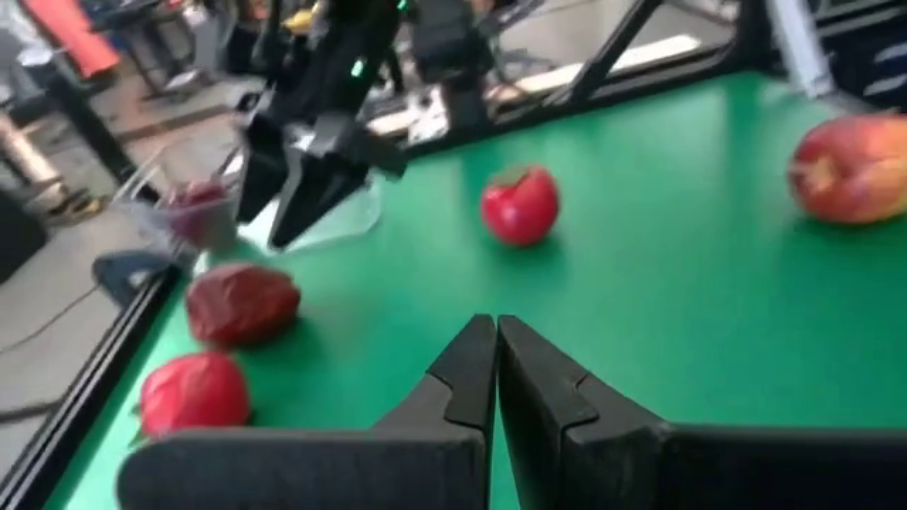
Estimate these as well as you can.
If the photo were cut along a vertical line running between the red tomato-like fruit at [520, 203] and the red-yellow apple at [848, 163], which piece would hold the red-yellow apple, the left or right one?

right

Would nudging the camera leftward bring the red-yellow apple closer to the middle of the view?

no

